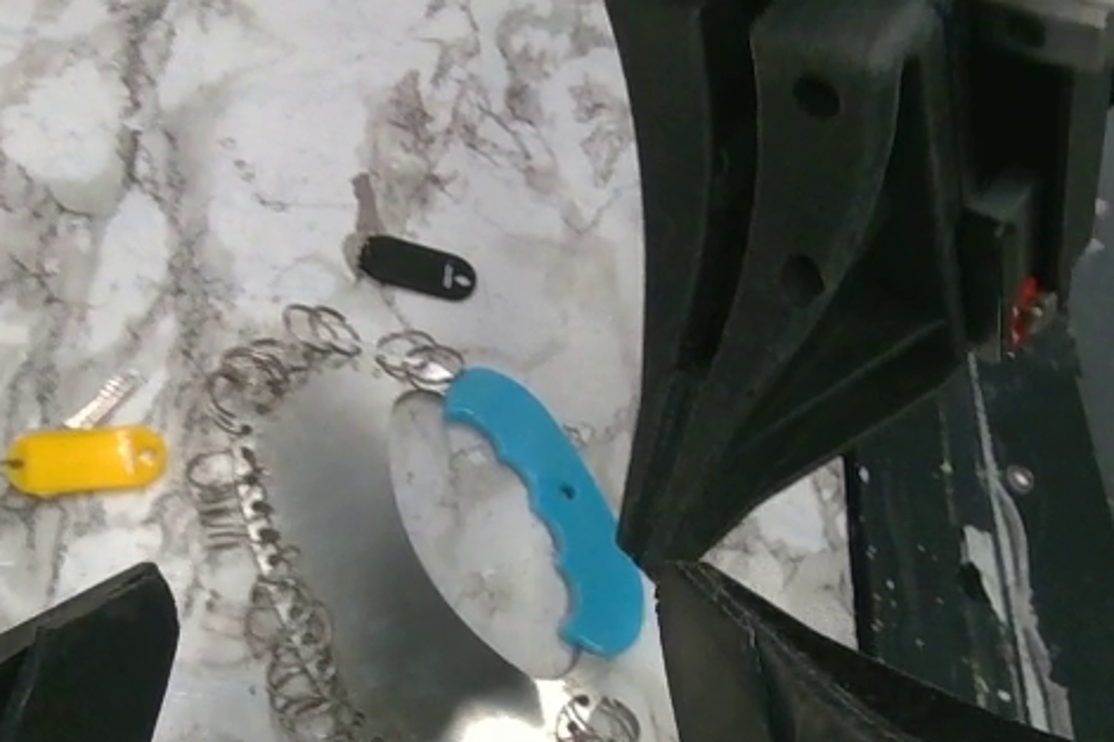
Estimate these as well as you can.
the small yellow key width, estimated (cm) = 2.0
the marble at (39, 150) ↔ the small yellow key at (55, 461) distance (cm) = 13.9
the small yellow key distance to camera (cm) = 28.9
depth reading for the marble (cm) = 35.2
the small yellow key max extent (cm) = 4.8
